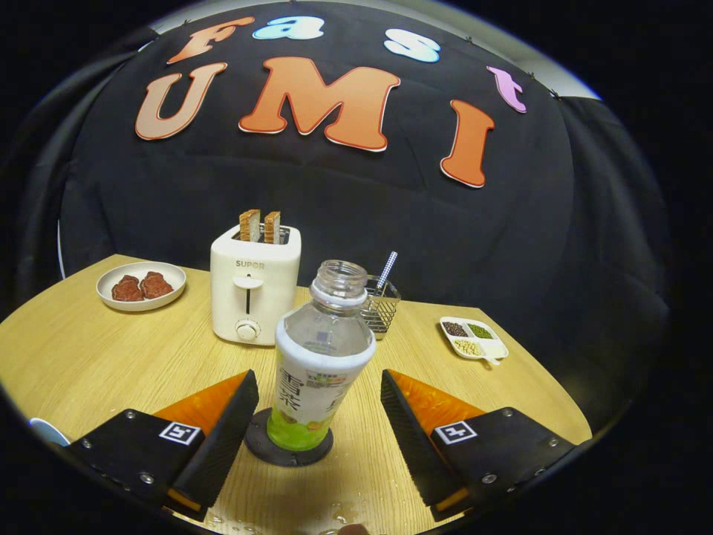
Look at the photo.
For the log: distance between the dark round coaster near <287, 449> and the white toaster near <253, 285>? In cm, please. No need to be exact. Number only.
=> 20
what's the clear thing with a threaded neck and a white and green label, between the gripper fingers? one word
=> Bottle
How far does the white toaster near <253, 285> lie from the point of view of this shot? In cm, please. No need to be exact. Number only.
=> 25
which is nearer, pixel <388, 217> or pixel <235, 306>
=> pixel <235, 306>
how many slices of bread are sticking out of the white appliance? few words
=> Two slices
What's the distance from my viewpoint to the dark round coaster near <287, 449>? In cm, please. No need to be exact. Number only.
=> 14
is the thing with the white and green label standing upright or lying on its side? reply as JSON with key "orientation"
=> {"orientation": "upright"}
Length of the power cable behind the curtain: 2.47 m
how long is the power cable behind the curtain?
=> The power cable behind the curtain is 2.47 m long.
